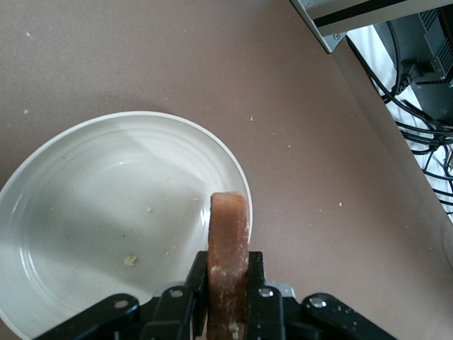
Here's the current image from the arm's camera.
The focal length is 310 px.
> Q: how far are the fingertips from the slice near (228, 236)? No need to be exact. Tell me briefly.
The separation between the fingertips and the slice near (228, 236) measures 3 cm.
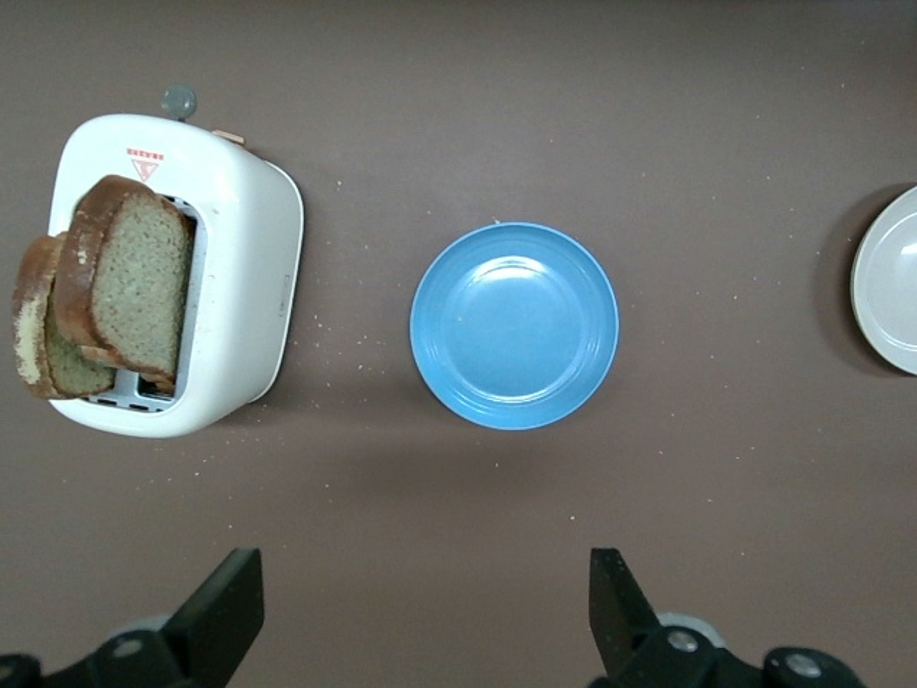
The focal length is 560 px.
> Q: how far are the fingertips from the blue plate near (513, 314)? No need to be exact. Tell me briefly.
The separation between the fingertips and the blue plate near (513, 314) measures 39 cm.
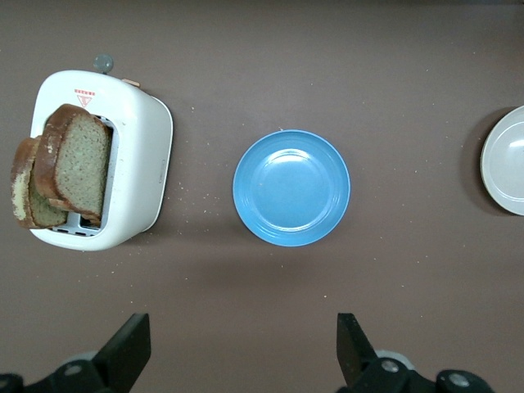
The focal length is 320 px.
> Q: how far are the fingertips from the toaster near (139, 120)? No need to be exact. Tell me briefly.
The separation between the fingertips and the toaster near (139, 120) measures 31 cm.
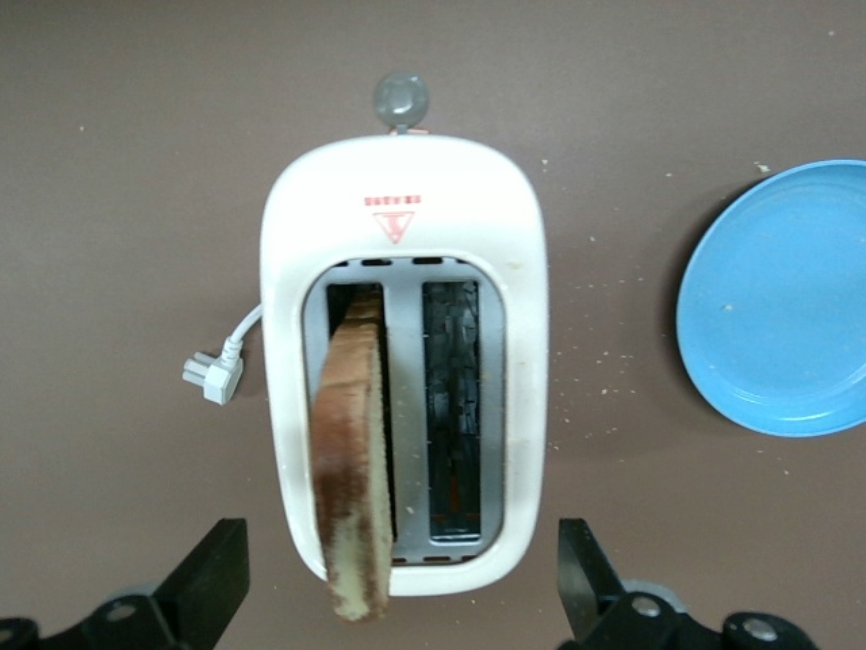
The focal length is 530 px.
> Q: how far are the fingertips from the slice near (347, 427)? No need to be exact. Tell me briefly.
The separation between the fingertips and the slice near (347, 427) measures 4 cm.
